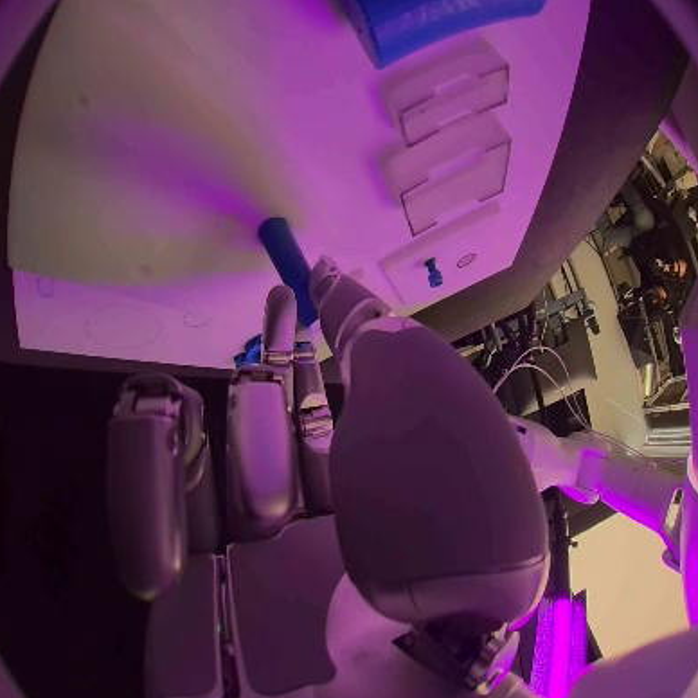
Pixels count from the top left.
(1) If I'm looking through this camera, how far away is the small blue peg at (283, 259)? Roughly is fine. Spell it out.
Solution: one hundred twenty-four millimetres
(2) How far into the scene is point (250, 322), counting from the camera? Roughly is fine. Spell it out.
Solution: two hundred twenty millimetres
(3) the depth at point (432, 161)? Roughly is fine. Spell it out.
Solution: one hundred five millimetres
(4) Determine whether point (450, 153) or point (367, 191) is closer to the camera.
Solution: point (450, 153)
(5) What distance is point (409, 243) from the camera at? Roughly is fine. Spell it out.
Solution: one hundred ninety-one millimetres
